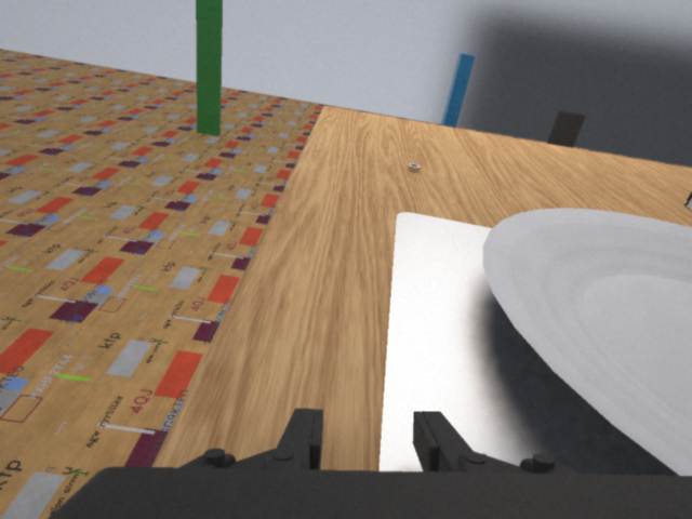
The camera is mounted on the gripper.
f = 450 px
left or right from the jaws to the nut = Right
left or right from the jaws to the surface at column 484, row 178 = Right
left or right from the jaws to the surface at column 488, row 158 = Right
left or right from the jaws to the surface at column 593, row 255 = Right
depth at the nut = 39.2 cm
fingertips to the surface at column 484, row 178 along approach axis = 27.8 cm
